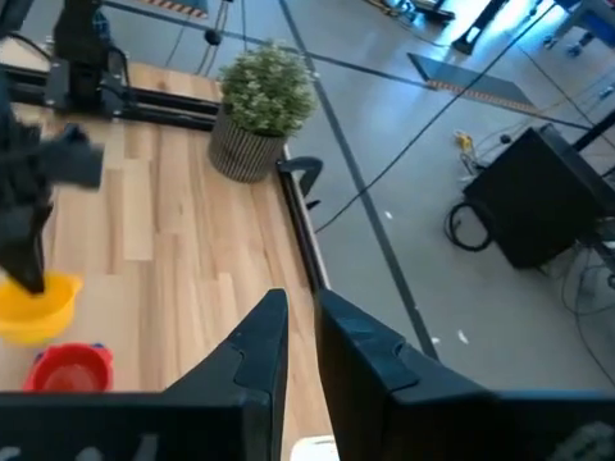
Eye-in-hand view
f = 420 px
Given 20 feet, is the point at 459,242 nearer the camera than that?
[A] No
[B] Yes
[B] Yes

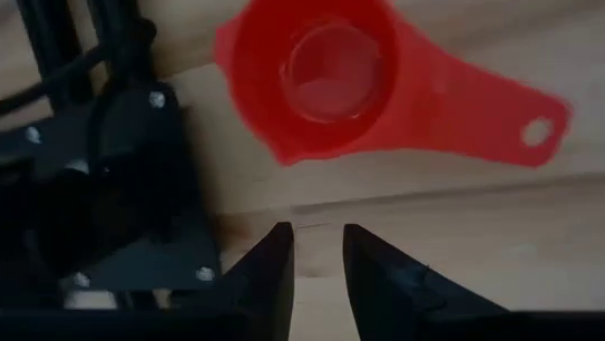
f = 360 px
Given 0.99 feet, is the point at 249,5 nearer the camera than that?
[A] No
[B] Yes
[B] Yes

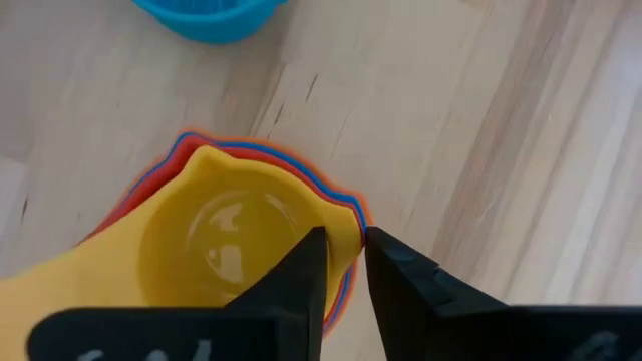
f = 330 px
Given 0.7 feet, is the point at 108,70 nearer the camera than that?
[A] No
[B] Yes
[B] Yes

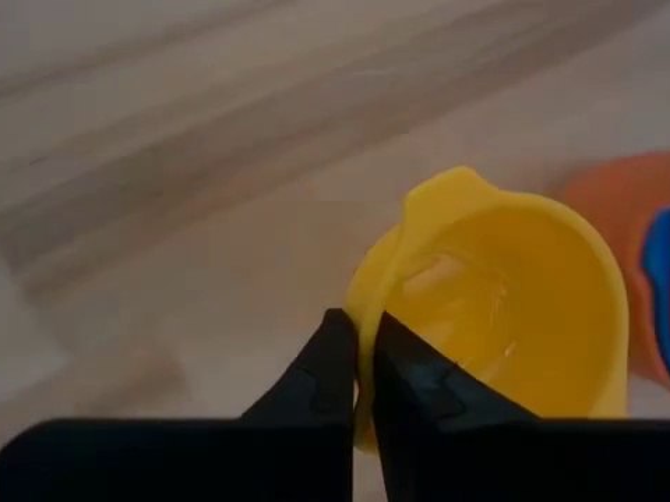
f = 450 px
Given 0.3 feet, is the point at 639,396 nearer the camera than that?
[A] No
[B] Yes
[A] No

